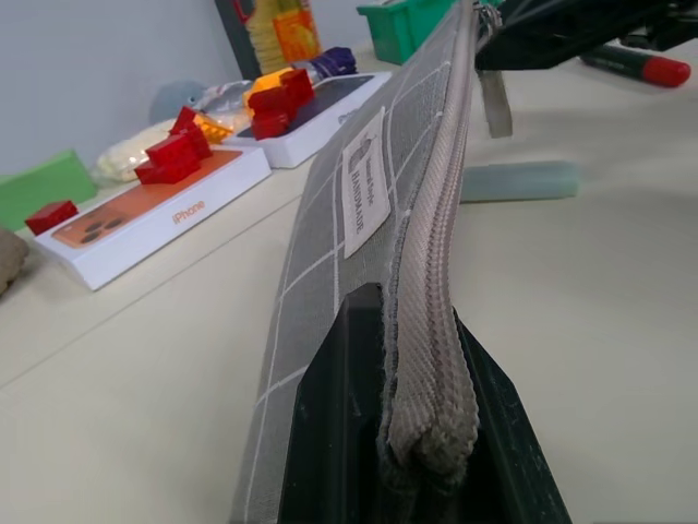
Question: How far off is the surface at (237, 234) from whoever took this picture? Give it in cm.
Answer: Seen from the camera, the surface at (237, 234) lies at a depth of 31.5 centimetres.

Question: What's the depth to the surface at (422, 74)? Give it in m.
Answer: Along the camera's viewing axis, the surface at (422, 74) is 0.143 metres out.

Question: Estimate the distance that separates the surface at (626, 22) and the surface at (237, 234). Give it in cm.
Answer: The straight-line distance between the surface at (626, 22) and the surface at (237, 234) is 25.3 centimetres.

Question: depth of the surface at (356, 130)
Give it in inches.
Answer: In this image, the depth of the surface at (356, 130) is roughly 6.6 inches.

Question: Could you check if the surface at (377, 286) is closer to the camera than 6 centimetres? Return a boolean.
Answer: False

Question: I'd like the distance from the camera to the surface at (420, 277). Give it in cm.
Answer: The range from the camera to the surface at (420, 277) is 7.2 centimetres.

